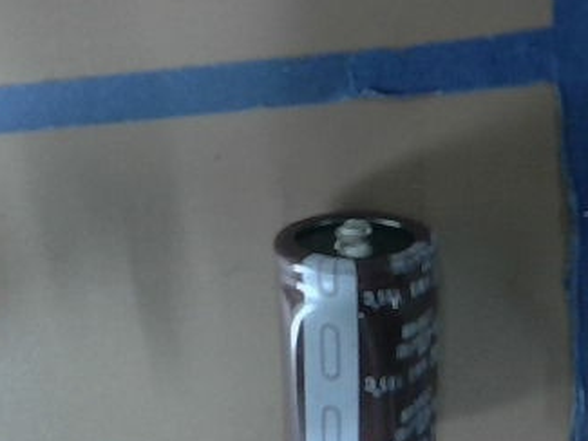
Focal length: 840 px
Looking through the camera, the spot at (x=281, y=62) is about 16.0 cm away.
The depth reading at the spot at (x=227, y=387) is 18.5 cm.
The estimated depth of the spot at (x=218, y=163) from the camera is 16.9 cm.
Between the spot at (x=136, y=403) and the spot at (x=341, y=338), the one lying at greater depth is the spot at (x=136, y=403).
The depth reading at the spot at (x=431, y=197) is 16.6 cm.
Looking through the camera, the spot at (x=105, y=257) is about 17.9 cm away.
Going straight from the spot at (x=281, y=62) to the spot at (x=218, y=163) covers 2.5 cm.
